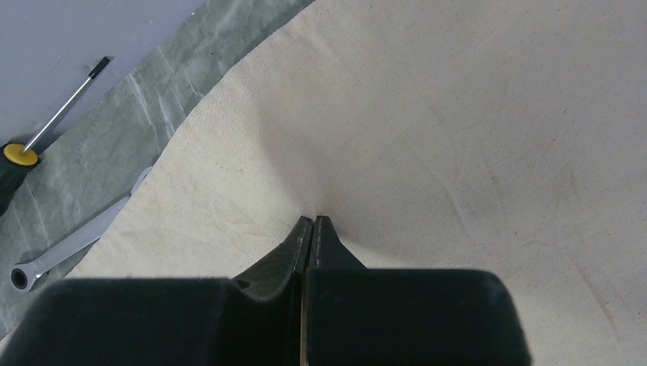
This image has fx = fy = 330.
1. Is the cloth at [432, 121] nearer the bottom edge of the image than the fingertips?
No.
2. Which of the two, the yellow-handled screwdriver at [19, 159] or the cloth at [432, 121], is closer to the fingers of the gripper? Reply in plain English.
The cloth is the closer one.
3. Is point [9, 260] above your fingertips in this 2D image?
No.
